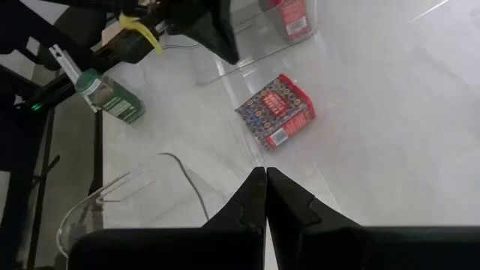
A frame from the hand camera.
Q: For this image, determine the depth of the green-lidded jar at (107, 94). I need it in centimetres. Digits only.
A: 39.8
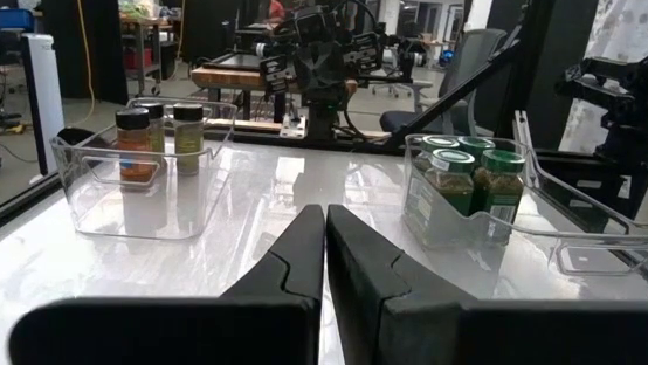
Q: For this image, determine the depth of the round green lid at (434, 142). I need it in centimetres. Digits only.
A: 46.4
